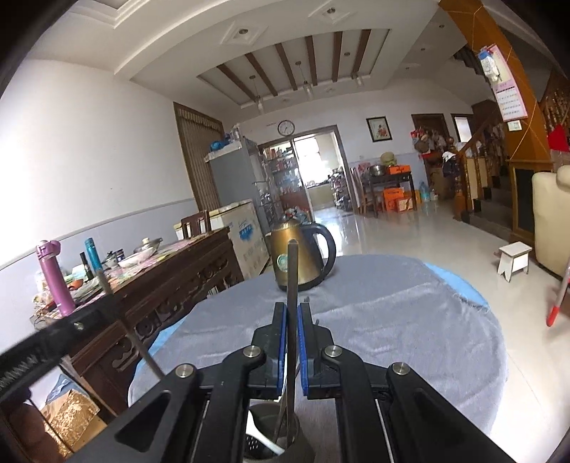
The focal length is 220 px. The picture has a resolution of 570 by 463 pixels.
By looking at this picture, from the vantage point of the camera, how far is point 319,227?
2.085ft

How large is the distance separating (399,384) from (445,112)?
6.032 metres

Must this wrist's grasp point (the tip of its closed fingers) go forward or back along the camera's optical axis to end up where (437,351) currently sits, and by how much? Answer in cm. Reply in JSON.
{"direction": "forward", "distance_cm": 15.7}

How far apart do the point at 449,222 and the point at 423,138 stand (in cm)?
254.2

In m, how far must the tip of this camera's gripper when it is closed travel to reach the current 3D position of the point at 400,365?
0.074

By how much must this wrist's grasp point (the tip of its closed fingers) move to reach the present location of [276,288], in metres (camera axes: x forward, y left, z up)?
(0.591, 0.040, -0.087)

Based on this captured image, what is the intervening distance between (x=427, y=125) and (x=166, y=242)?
18.175 feet

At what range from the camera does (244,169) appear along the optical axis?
296.4 cm

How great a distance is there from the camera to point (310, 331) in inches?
3.81

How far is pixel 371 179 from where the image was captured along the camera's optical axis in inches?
148.47

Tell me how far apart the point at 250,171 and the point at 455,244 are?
2815 millimetres

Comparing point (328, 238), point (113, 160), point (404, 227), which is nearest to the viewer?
point (328, 238)

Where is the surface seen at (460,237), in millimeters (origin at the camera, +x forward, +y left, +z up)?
(1988, -2008, 166)

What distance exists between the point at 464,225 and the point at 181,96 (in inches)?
171.07

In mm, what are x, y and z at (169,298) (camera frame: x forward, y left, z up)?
(659, 408, -160)

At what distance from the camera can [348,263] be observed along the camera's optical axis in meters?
0.761

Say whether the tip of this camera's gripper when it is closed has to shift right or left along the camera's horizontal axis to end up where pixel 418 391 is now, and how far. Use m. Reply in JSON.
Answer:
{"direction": "right", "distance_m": 0.045}

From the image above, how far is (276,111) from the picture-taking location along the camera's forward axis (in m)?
4.141

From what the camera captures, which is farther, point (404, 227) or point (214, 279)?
point (404, 227)

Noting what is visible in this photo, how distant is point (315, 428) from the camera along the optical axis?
23.4 cm

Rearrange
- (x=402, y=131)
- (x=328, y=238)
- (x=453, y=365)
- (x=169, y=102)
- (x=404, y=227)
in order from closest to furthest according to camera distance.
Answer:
(x=453, y=365) → (x=328, y=238) → (x=169, y=102) → (x=404, y=227) → (x=402, y=131)

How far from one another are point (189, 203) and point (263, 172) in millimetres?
1690

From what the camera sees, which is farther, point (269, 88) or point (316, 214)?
point (316, 214)

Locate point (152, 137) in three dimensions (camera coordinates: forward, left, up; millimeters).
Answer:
(1831, 1510, 1260)

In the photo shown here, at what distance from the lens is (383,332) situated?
0.387m

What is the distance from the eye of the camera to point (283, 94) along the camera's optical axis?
3.378m

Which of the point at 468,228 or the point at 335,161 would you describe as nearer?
the point at 468,228
